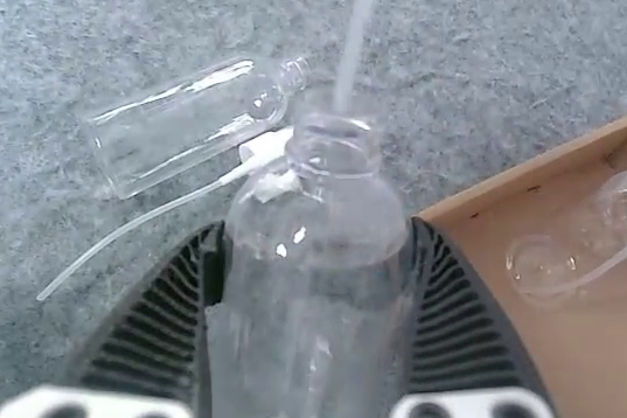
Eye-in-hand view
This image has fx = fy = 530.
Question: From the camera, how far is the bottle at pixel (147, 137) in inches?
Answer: 10.8

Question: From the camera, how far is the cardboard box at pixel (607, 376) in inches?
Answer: 10.0

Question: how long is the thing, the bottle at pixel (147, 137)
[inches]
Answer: 4.7

